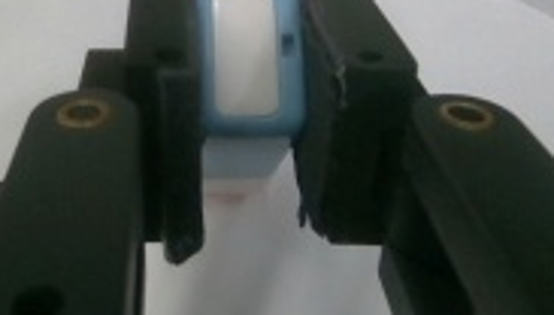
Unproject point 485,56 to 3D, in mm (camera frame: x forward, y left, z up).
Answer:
(143, -43, 22)

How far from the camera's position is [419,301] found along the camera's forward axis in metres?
0.084

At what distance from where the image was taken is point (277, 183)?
5.17 inches

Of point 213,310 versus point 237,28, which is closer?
point 237,28

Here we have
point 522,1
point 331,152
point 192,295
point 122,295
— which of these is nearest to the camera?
point 122,295

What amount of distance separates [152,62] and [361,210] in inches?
1.41

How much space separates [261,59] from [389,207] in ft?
0.096

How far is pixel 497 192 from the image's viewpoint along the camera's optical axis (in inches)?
2.79

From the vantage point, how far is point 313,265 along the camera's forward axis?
0.129 m

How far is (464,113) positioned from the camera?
85mm

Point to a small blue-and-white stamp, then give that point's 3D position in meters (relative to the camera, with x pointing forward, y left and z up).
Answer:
(243,59), at (0.101, 0.005, 0.015)

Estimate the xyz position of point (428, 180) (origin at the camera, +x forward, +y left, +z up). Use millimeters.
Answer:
(78, -17, -2)

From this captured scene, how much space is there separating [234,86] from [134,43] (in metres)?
0.018

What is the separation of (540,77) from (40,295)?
0.119m

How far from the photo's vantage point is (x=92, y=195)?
2.57 inches

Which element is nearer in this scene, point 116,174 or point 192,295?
point 116,174

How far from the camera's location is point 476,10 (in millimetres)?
145

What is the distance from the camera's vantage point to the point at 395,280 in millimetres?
91
